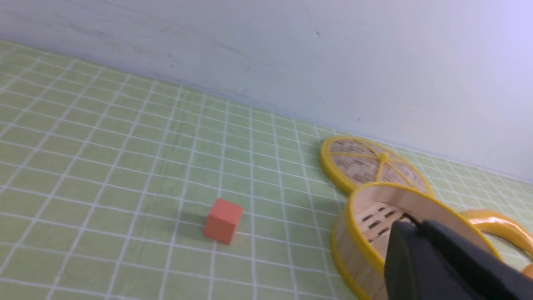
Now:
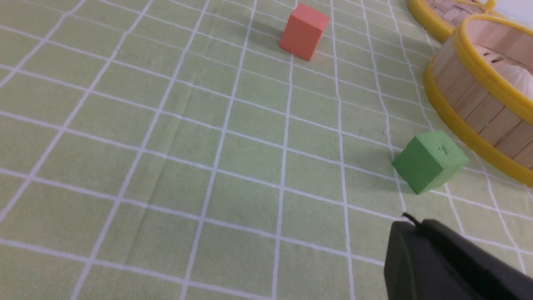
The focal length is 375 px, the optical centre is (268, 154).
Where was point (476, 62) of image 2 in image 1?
[360, 240]
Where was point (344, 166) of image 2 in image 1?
out of view
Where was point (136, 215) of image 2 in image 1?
out of view
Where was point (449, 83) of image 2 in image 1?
[345, 252]
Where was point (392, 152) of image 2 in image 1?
out of view
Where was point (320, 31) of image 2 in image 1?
[234, 224]
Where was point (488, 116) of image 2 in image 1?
[376, 285]
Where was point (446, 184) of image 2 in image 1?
out of view
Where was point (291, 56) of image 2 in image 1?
[214, 242]
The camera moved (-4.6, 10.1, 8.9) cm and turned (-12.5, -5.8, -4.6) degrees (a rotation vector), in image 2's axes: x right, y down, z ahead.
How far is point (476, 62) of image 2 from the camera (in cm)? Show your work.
Match in image 1: (360, 240)
Lens distortion: small
Corrected for the turn = (360, 240) rotated by (12.5, 5.8, 4.6) degrees = (394, 167)
Parallax in y = 167 − 62 = 105 px
Pixels from centre = 167 − 154 = 13 px
Depth = (focal length × move down − pixels from centre × move ahead) ÷ parallax = (375 × 10.1 − 13 × 8.9) ÷ 105 = (3787.5 − 115.7) ÷ 105 = 3671.8 ÷ 105 = 35.0 cm
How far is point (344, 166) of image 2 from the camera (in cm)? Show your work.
Match in image 1: out of view, so can't triangulate
Depth ≈ 29.5 cm
